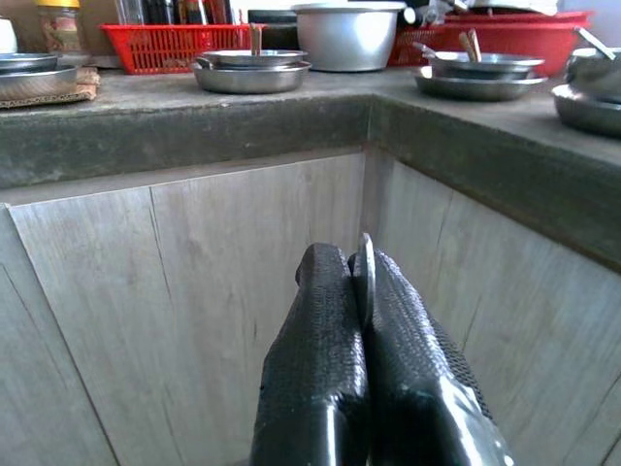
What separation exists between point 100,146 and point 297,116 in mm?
242

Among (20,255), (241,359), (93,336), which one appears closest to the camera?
(20,255)

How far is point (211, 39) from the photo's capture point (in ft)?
2.453

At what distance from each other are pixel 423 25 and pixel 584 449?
787 millimetres

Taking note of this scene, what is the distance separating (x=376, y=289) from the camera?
0.075 metres

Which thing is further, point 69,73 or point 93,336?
point 93,336

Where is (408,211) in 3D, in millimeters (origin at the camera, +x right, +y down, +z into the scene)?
(143, -25, 578)

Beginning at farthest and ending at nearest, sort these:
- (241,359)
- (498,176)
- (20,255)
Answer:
(241,359)
(20,255)
(498,176)

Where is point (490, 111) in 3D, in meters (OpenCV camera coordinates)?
(0.211, -0.137, 0.460)

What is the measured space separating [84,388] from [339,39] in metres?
0.729

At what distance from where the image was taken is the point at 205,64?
561mm

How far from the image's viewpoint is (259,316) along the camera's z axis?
2.172 feet

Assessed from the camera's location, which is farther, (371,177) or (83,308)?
(371,177)

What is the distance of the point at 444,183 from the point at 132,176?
15.13 inches

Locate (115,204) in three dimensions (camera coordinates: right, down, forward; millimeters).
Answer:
(-239, -30, 484)

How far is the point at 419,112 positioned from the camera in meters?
0.481

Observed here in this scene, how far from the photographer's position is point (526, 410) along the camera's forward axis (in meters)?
0.453

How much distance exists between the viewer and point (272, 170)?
54.7 cm

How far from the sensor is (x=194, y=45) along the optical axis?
744 millimetres

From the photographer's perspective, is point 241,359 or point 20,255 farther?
point 241,359

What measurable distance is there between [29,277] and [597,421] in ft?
2.108

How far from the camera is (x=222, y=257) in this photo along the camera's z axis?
58.0 centimetres

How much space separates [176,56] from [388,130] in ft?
1.485
